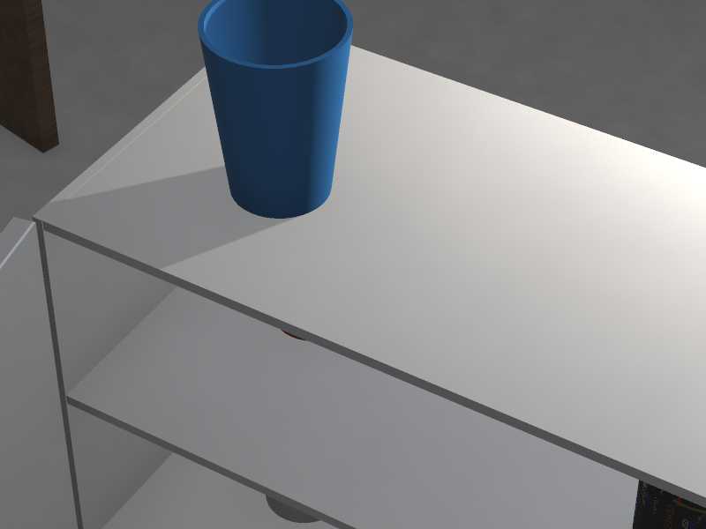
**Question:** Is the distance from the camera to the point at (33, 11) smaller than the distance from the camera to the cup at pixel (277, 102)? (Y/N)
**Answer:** N

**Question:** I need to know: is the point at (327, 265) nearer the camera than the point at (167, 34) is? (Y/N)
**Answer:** Y

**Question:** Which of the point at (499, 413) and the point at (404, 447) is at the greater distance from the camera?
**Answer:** The point at (404, 447)

